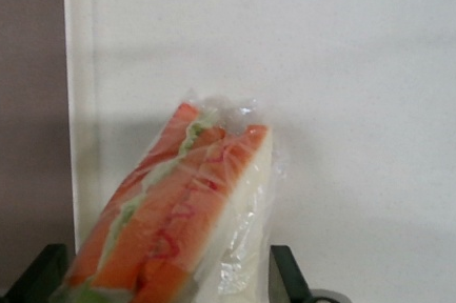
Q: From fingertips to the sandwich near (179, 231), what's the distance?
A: 0.033 m
